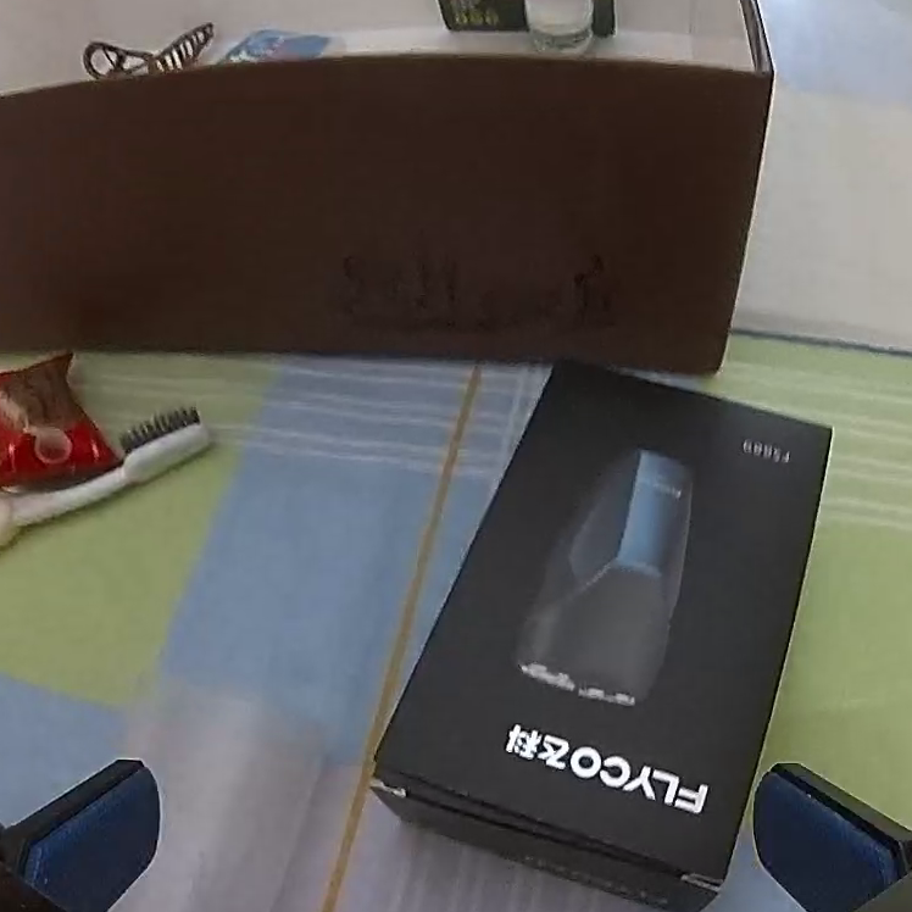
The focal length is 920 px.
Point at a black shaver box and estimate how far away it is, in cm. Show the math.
Location: (591, 690)
Edges: (457, 578), (779, 679)
Size in the image = sqrt((779 - 457)^2 + (679 - 578)^2) = 337 px
Physical size ≈ 7.7 cm
Distance from the camera = focal length * physical size / size in the image = 920 * 7.7 / 337 = 21.0 cm
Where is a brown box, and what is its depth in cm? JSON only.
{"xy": [422, 189], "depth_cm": 24.4}
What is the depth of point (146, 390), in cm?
31.7
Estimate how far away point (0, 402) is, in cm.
28.2
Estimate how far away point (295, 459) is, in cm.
29.4
